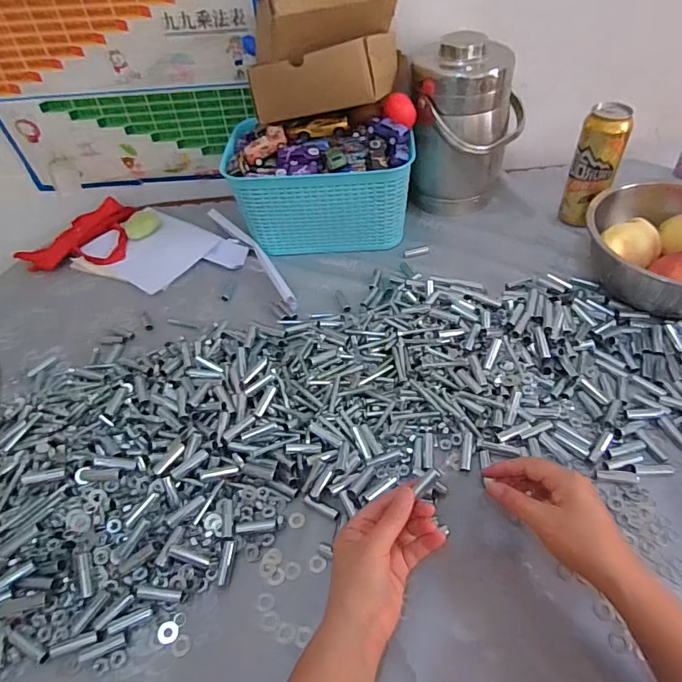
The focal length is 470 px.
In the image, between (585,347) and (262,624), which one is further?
(585,347)

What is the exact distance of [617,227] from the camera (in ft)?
2.06

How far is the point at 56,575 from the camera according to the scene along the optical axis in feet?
1.43

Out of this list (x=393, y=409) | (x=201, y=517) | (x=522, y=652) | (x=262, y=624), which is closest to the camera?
(x=522, y=652)

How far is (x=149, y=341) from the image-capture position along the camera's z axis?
66.0 centimetres

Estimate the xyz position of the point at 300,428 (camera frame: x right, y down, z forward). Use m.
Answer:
(-0.044, 0.100, 0.522)

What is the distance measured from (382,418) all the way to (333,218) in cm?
34.3

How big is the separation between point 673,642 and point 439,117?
668 mm

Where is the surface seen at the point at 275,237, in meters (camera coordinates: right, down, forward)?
(-0.099, -0.159, 0.750)

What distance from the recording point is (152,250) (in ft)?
2.63

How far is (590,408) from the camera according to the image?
510 mm

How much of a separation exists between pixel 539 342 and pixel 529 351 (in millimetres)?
17

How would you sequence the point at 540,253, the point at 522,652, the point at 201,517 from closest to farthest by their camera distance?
the point at 522,652
the point at 201,517
the point at 540,253

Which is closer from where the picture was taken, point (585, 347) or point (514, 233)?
point (585, 347)

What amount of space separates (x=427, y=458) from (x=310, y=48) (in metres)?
0.53

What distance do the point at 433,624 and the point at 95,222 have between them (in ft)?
2.74

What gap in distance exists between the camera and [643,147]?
0.91 metres

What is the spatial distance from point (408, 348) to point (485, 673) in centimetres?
34.0

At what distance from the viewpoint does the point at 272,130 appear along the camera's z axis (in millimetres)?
712

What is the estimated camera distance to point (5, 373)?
64.7 cm

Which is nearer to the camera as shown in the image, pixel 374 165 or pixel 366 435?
pixel 366 435

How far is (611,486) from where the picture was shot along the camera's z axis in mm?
451

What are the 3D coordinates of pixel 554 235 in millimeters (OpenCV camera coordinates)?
(347, -169, 750)
